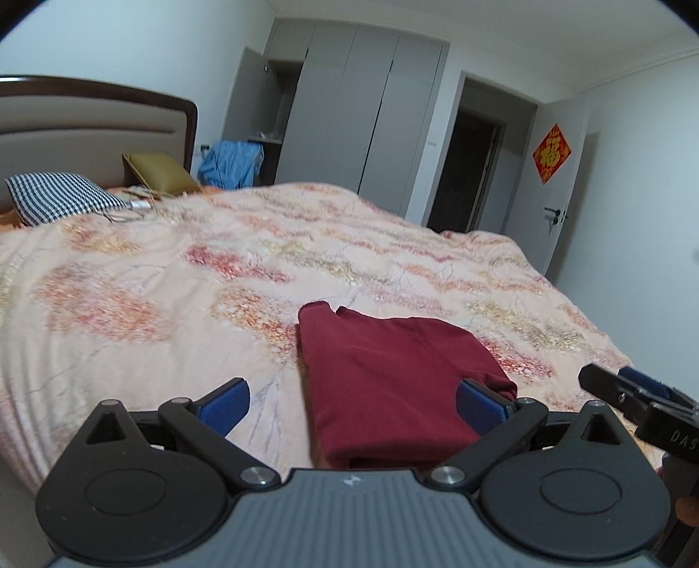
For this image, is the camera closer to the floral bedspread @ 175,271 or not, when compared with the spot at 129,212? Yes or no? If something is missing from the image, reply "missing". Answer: yes
